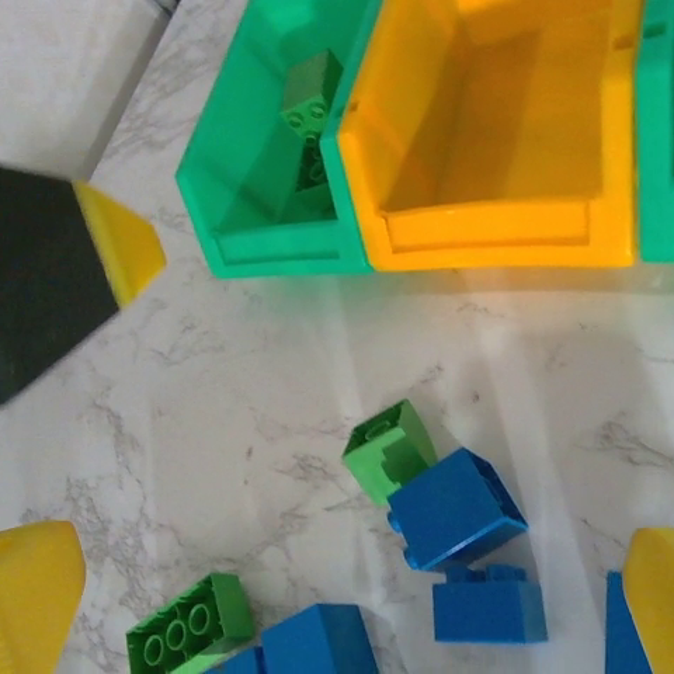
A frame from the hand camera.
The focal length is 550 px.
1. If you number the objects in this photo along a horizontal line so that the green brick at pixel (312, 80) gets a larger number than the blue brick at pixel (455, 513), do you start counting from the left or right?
right
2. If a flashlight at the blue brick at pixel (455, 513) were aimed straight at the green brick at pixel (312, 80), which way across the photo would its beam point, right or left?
left
